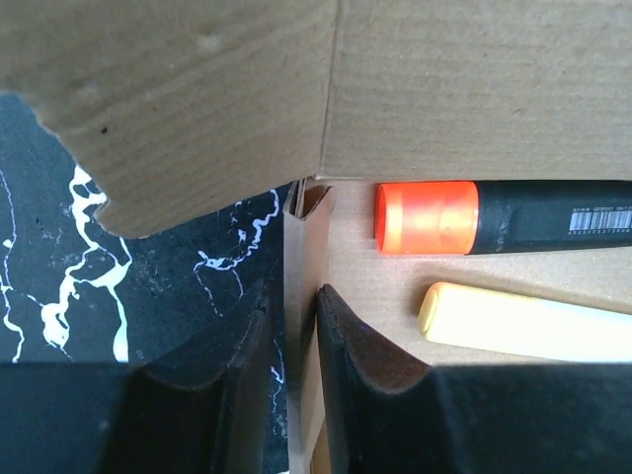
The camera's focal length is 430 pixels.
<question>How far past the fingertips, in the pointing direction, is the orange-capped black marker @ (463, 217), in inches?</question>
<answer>0.7 inches.</answer>
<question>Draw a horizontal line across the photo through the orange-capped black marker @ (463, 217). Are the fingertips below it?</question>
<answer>Yes.</answer>
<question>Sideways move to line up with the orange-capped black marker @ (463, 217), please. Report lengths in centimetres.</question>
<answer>5.8 centimetres right.</answer>
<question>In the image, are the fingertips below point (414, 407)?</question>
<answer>No.</answer>
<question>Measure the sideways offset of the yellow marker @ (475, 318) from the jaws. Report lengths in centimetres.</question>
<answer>7.0 centimetres right.</answer>
